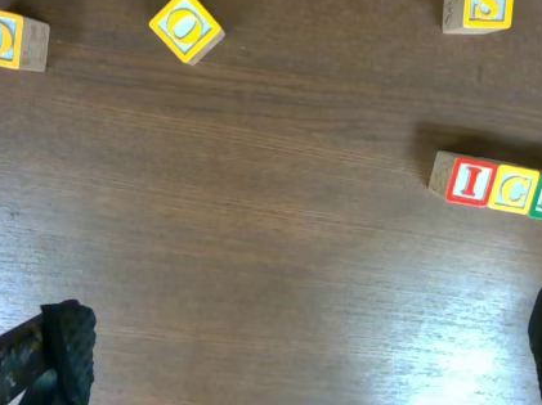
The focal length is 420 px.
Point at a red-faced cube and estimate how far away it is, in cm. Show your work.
Position in the image: (474, 172)
Opposite edges: (464, 205), (477, 159)
Span in pixels = √((477 - 464)² + (205 - 159)²) = 48 px
True span ≈ 3.1 cm
Depth = focal length · true span / span in pixels = 420 · 3.1 / 48 = 27.1 cm
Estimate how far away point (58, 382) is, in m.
0.083
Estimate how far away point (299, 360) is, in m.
0.322
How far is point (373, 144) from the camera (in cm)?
29.2
